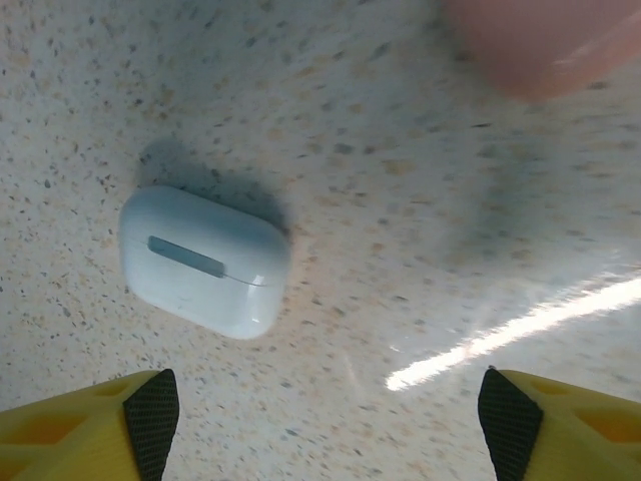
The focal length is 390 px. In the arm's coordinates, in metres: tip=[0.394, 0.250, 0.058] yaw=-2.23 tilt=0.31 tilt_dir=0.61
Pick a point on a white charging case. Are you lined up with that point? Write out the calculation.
White charging case: at (204, 262)
Going straight down, the gripper lands at: (366, 299)
Error right in the picture ≈ -0.045 m
Error up in the picture ≈ 0.018 m
Picture right, in the arm's axes = (cos(yaw), sin(yaw)) = (cos(-2.23), sin(-2.23)) = (-0.612, -0.790)
Picture up, in the arm's axes = (-sin(yaw), cos(yaw)) = (0.790, -0.612)
Move = error right × picture right + error up × picture up = -0.045 × (-0.612, -0.790) + 0.018 × (0.790, -0.612) = (0.042, 0.025) m
Goal = tip + move = (0.394, 0.250) + (0.042, 0.025) = (0.436, 0.275) m
Length of the move = √(0.042² + 0.025²) = 0.049 m
Lined up (within 0.02 m)? 0.049 ≥ 0.02, so no
